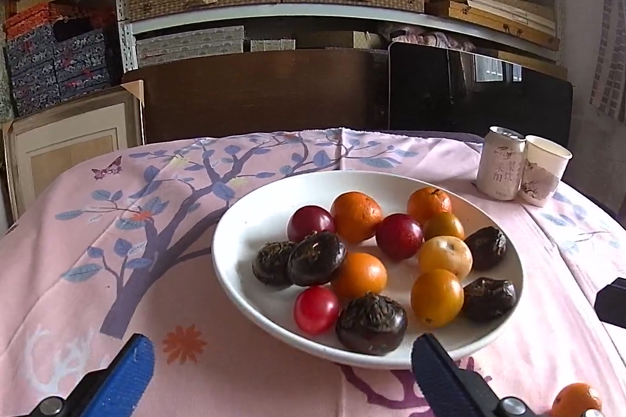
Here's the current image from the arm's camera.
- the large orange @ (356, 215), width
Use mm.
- 42 mm
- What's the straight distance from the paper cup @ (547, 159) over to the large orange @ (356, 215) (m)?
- 0.296 m
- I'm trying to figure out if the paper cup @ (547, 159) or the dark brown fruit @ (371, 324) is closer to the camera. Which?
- The dark brown fruit
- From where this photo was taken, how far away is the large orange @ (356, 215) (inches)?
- 10.7 in
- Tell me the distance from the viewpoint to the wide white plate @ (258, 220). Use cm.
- 30.7 cm
